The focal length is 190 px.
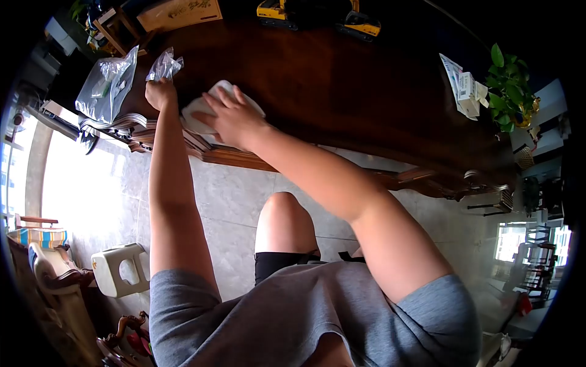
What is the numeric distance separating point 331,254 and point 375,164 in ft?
1.544

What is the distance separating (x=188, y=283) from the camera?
17.9 cm

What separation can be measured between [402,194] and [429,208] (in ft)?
0.857

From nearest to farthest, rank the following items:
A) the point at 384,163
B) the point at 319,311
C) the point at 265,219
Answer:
the point at 319,311
the point at 265,219
the point at 384,163

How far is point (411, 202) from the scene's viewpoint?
0.910 m

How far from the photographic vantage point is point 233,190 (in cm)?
87.0

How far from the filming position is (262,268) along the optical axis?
1.789 ft

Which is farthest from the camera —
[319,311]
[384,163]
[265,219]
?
[384,163]

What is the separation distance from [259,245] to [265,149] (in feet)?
1.174

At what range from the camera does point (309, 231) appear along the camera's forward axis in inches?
23.25

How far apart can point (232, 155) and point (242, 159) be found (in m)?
0.046

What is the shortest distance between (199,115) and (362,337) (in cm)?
46.7

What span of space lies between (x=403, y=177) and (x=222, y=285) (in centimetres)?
97.9

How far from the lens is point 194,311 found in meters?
0.153

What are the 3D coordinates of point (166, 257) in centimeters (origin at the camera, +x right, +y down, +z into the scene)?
(-16.5, 10.1, 19.6)

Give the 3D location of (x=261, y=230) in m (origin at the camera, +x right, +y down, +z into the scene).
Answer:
(-0.091, 0.153, 0.576)

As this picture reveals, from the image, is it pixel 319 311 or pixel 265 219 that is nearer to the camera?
pixel 319 311

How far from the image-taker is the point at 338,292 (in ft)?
0.764

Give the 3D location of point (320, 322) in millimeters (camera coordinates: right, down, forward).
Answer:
(35, 157, 164)

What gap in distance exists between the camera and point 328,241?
849mm

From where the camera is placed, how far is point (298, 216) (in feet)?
1.893
